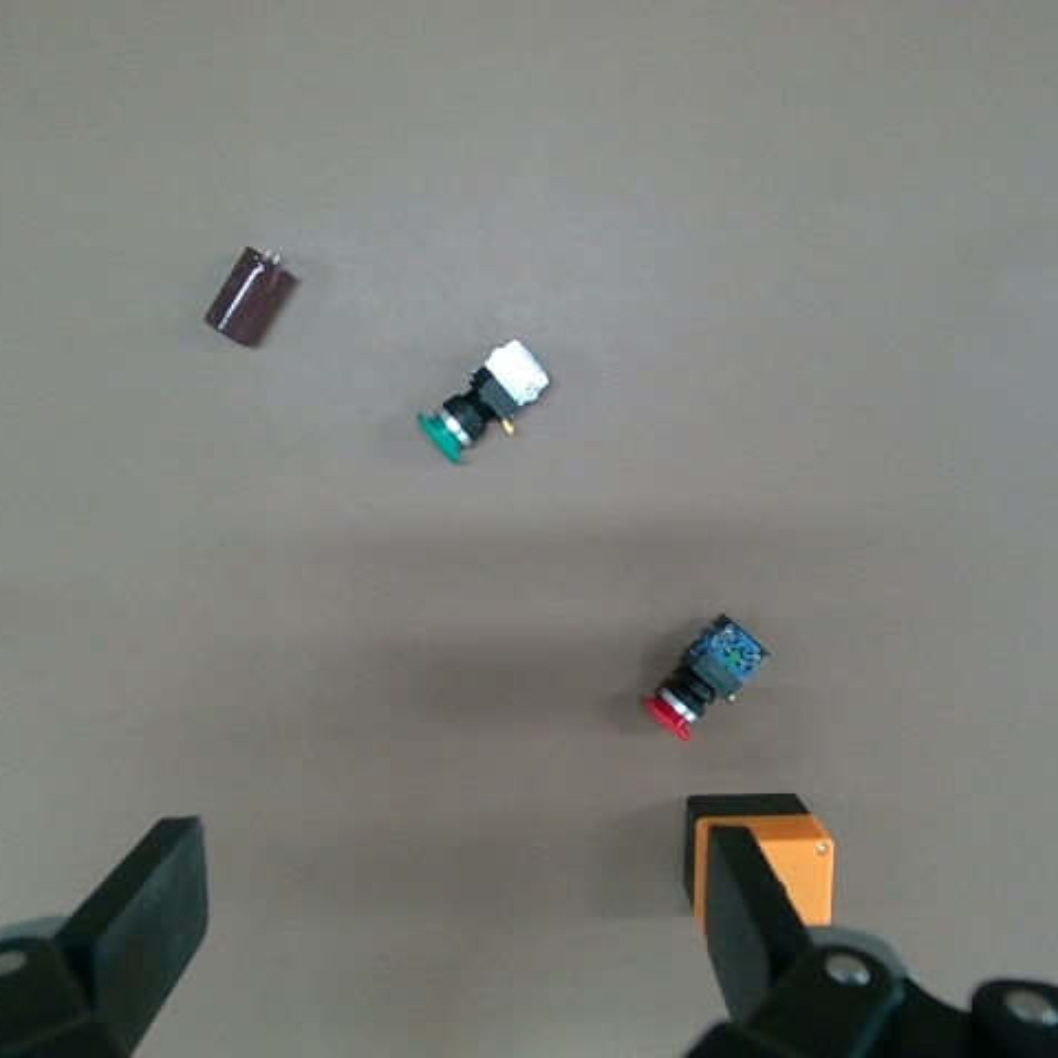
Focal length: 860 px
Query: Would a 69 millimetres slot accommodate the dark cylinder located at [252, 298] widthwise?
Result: yes
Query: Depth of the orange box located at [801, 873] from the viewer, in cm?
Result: It's 51.2 centimetres away.
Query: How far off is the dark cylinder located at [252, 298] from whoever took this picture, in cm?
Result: I'd say 49.3 centimetres.
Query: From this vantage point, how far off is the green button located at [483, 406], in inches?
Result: I'd estimate 19.9 inches.
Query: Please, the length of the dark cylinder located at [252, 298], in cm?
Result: That's around 5.4 centimetres.
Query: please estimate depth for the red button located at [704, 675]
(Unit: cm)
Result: Depth: 52.9 centimetres.
